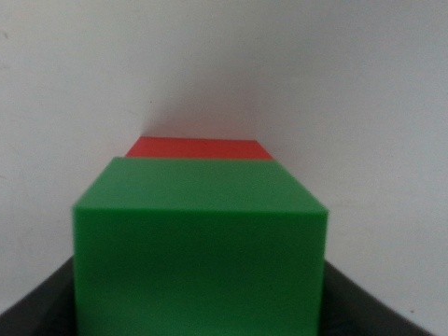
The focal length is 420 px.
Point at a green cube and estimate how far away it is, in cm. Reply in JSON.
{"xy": [201, 230], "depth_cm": 8.6}
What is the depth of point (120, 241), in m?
0.086
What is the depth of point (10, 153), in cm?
18.1
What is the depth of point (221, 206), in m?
0.088
